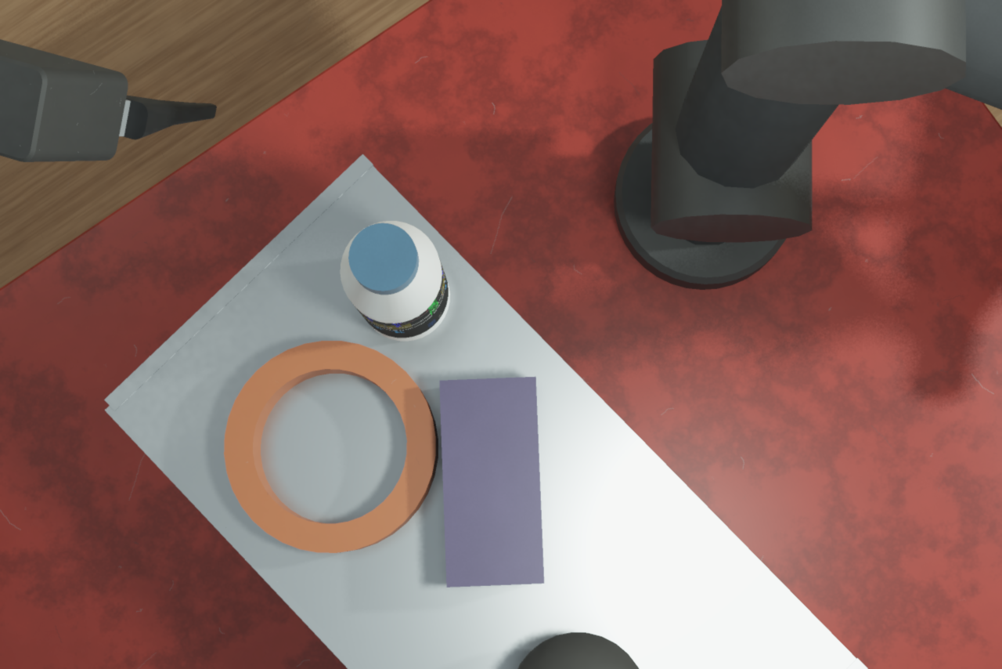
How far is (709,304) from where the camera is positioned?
1.181 m

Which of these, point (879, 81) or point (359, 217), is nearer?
point (879, 81)

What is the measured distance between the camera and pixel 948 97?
119.4 centimetres

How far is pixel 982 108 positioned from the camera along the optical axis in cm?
119.3

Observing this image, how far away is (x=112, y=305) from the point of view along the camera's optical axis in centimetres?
119.0

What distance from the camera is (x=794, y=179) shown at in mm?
970

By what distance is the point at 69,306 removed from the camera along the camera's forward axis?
1190mm

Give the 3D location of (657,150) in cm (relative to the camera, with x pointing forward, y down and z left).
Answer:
(99.6, -10.7, -9.2)

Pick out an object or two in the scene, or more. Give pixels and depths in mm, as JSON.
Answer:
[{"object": "block", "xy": [491, 482], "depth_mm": 820}]

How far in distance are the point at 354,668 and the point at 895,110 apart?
0.588 meters

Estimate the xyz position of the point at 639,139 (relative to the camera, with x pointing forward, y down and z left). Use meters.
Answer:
(1.161, -0.133, -0.095)

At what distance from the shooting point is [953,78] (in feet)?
2.178

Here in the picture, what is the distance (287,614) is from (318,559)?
323mm

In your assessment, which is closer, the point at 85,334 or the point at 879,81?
the point at 879,81

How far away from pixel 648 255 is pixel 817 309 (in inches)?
5.03

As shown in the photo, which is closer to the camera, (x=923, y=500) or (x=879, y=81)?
(x=879, y=81)

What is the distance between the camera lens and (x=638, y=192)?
1156mm

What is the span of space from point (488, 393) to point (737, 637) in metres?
0.174
